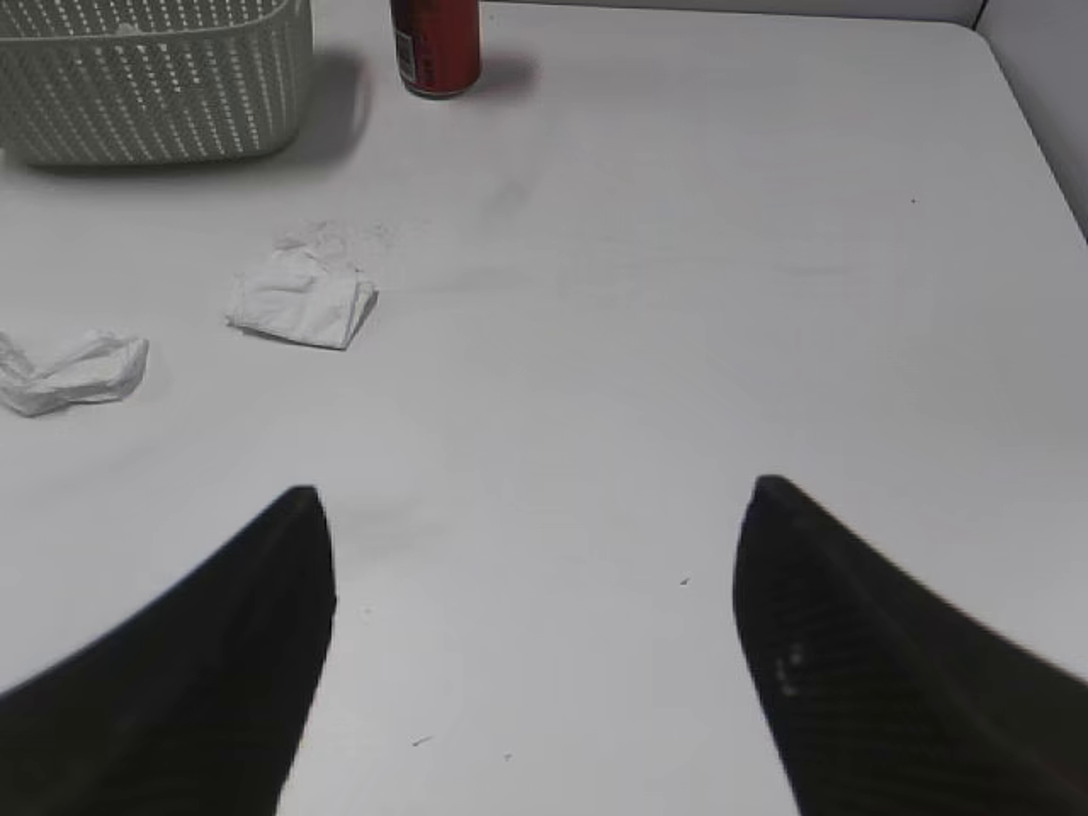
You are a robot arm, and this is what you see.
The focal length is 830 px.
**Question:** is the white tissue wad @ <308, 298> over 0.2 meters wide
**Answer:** No

